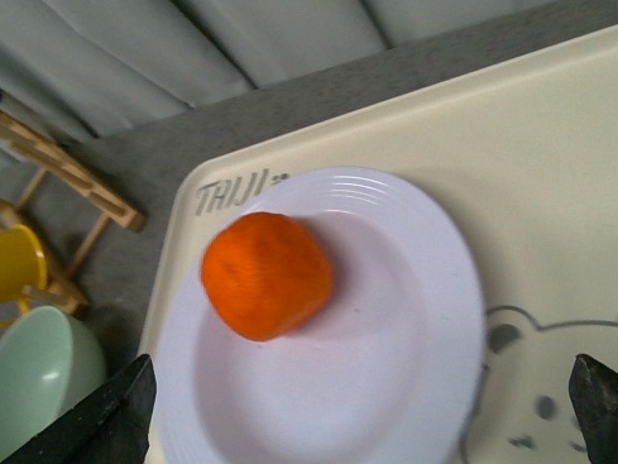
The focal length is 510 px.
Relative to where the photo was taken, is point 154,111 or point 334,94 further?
point 154,111

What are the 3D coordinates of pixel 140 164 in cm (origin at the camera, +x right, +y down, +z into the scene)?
(-18.3, -7.3, 55.2)

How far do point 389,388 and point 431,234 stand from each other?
0.09 metres

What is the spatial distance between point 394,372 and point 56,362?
1.037 feet

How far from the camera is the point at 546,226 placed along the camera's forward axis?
26.8 centimetres

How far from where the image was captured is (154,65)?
18.09 inches

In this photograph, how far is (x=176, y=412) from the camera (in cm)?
32.3

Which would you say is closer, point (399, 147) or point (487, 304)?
point (487, 304)

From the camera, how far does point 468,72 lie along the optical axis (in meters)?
0.35

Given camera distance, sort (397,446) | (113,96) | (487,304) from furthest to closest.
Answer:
1. (113,96)
2. (487,304)
3. (397,446)

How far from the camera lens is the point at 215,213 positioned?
1.438ft

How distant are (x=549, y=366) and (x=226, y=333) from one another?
0.705 ft

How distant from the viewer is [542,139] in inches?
11.47

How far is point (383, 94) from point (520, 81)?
101 millimetres

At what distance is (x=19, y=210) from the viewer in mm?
664

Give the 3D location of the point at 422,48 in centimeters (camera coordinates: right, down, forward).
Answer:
(8.5, -13.7, 38.1)

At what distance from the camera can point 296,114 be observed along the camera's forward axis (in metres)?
0.43

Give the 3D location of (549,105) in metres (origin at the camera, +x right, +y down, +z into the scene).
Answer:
(0.142, -0.074, 0.298)

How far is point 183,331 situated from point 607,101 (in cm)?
30.5

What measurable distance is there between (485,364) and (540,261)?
0.201 feet

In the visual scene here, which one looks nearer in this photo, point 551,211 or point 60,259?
point 551,211

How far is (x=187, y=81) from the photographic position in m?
0.48

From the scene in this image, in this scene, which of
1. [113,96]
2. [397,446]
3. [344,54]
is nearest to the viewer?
[397,446]
